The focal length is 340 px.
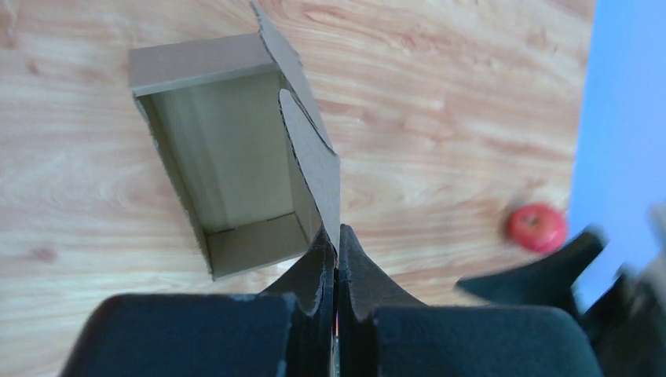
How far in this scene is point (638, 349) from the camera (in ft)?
0.631

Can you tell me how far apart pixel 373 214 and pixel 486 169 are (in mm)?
208

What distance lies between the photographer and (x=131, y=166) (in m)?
0.287

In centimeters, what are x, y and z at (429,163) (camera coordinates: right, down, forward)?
(11.9, -3.7, 44.8)

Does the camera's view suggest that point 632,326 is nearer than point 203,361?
No

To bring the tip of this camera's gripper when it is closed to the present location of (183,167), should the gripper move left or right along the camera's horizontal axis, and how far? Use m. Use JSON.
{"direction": "left", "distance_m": 0.126}

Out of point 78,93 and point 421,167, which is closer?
point 78,93

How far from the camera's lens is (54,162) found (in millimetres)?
261

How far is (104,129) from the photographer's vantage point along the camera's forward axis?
0.901 ft

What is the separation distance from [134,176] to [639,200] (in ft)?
2.469

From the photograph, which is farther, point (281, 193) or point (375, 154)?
point (375, 154)

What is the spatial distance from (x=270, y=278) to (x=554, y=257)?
0.265 metres

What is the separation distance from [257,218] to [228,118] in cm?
11.1

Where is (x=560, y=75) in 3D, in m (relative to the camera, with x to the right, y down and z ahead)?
(0.376, -0.199, 0.571)

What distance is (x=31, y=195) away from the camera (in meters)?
0.257

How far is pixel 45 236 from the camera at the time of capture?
10.37 inches

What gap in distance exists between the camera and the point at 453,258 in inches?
19.29

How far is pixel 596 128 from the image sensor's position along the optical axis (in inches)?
24.99

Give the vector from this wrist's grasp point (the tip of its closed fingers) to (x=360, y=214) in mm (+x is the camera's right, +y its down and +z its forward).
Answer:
(26, 10, 255)

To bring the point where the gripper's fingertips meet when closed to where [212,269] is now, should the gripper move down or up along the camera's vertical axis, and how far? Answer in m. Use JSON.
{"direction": "down", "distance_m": 0.053}

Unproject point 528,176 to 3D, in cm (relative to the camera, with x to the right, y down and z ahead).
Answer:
(31.4, -2.6, 55.8)

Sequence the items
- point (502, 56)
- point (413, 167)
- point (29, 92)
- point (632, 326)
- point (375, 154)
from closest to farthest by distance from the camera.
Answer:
point (632, 326) < point (29, 92) < point (375, 154) < point (413, 167) < point (502, 56)

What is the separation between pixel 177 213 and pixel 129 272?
64mm

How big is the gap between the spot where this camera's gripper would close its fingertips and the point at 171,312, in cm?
11.8

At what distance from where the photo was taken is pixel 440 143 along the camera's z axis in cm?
45.5

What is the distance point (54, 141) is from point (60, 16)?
3.71 inches

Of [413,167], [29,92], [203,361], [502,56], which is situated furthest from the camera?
[502,56]
